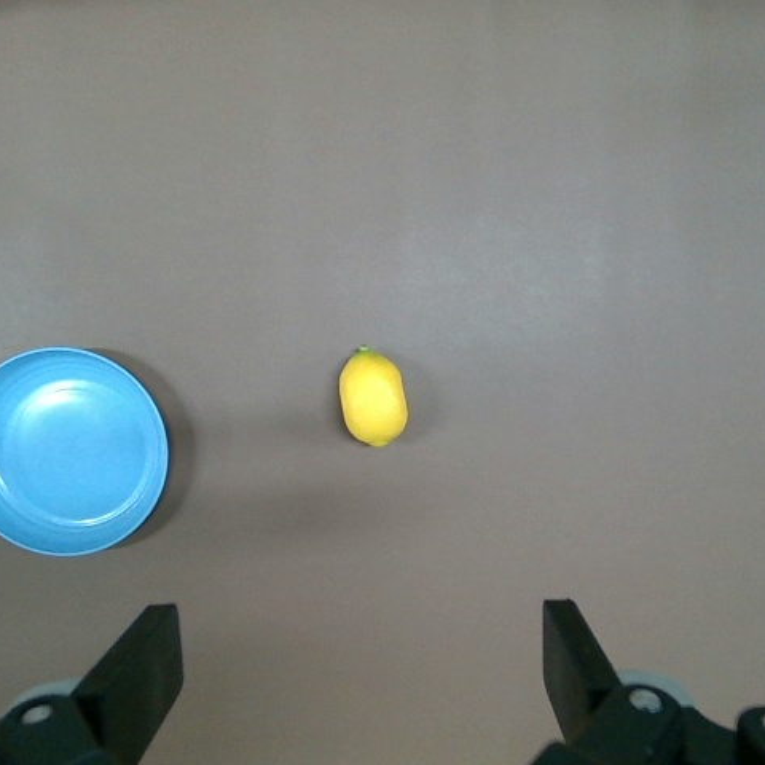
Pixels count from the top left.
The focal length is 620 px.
the lemon_width ... 5.4 cm
the lemon longest dimension ... 9.2 cm
